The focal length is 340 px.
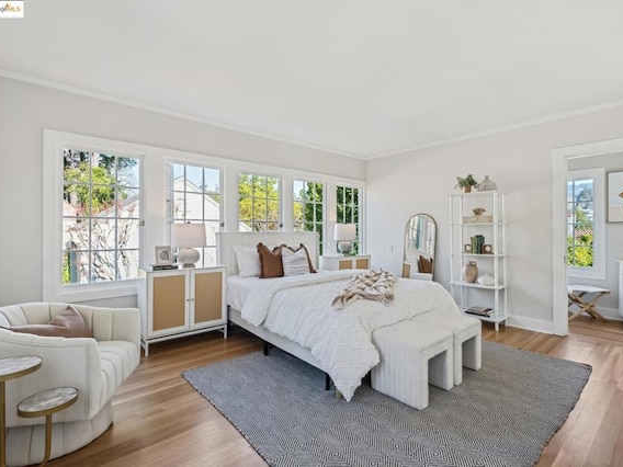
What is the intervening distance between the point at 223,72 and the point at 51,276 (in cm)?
249

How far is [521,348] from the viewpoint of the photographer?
3519mm

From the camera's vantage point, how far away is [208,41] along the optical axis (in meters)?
2.50

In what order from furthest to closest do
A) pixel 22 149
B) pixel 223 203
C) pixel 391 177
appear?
pixel 391 177
pixel 223 203
pixel 22 149

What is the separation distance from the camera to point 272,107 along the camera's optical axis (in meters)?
3.84

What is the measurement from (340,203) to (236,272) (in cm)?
237

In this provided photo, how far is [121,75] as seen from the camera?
10.1ft

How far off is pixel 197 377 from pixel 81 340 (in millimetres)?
1244

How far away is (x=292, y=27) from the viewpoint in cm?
232

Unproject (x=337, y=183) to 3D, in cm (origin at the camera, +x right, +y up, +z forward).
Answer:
(44, 84, 580)

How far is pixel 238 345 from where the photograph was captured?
12.1ft

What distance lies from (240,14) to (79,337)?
7.52ft

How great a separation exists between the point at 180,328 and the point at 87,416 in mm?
1831

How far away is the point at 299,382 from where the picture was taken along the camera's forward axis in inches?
109

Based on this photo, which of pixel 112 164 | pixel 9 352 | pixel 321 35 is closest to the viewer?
pixel 9 352

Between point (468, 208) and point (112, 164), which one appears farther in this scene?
point (468, 208)

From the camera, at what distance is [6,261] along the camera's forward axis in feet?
10.2

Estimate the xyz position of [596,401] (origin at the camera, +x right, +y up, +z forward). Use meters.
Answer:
(2.03, -1.20, 2.40)

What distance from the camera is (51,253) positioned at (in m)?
3.31

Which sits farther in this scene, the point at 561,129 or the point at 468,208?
the point at 468,208

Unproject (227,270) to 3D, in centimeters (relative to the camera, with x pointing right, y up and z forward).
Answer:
(-102, -45, 423)

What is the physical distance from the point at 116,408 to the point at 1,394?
35.9 inches

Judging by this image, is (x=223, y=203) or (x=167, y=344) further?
(x=223, y=203)
